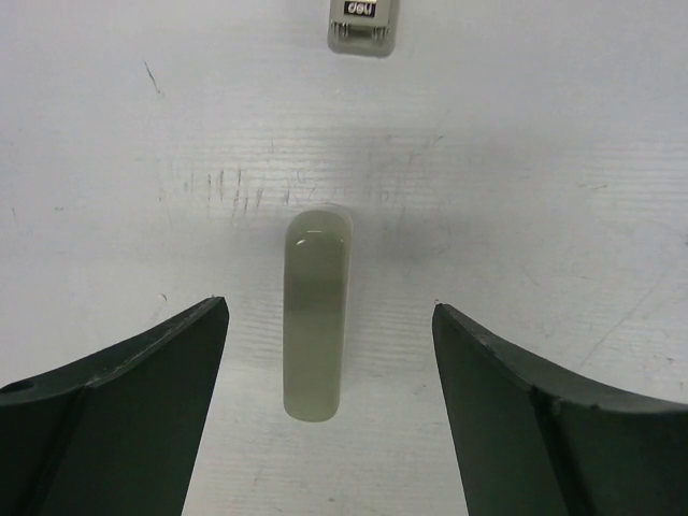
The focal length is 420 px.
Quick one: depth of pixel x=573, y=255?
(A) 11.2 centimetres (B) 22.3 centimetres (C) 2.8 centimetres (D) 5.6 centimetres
(B)
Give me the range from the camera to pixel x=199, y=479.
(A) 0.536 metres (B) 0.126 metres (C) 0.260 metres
(C)
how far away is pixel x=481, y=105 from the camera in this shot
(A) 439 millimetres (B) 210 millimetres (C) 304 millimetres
(B)
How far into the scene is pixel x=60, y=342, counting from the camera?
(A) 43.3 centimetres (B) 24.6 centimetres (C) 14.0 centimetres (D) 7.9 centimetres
(B)
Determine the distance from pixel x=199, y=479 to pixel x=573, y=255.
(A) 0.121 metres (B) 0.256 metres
(B)
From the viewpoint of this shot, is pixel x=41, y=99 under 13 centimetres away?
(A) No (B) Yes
(A)
